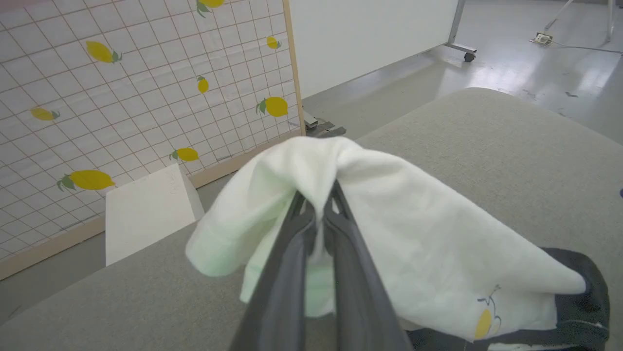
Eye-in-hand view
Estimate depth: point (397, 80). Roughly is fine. 128 cm
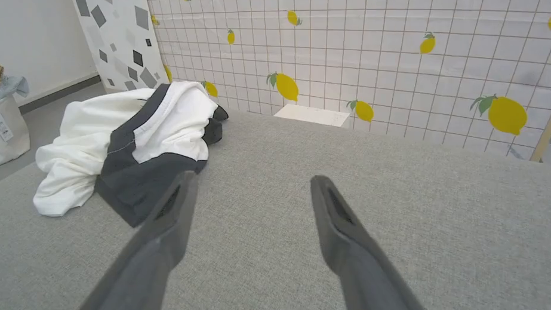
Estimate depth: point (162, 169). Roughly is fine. 29 cm
